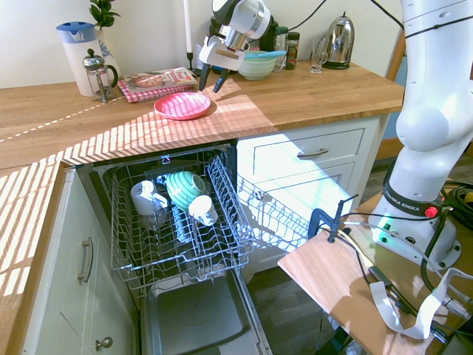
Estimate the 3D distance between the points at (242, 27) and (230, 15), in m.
0.057
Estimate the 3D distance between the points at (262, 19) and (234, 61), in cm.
21.5
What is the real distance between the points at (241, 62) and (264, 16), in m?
0.237
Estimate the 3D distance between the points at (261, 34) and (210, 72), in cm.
21.1
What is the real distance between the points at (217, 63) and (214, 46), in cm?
7.0
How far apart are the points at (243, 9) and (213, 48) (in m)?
0.154
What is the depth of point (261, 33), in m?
0.868
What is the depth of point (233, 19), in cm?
81.0
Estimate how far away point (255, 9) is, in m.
0.818
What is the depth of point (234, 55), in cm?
101.8
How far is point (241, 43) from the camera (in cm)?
95.8
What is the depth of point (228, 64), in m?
1.016
